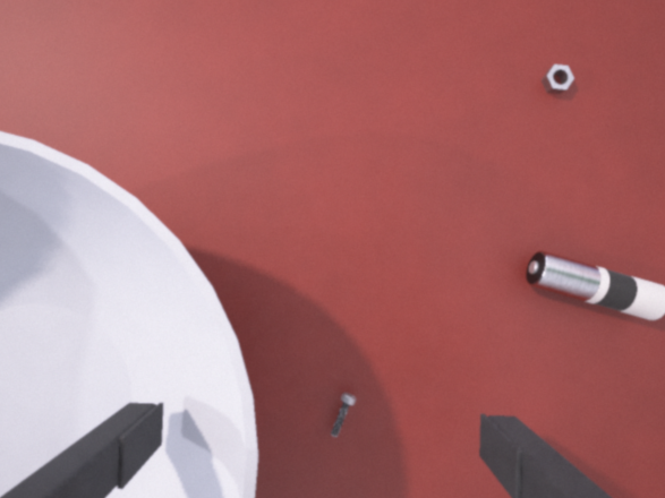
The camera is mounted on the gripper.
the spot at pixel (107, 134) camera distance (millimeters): 173
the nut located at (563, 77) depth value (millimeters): 183
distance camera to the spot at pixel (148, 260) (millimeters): 146
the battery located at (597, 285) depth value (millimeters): 168
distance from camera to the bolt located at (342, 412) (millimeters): 171
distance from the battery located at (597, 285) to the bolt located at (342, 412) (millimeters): 107
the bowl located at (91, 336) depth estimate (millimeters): 166
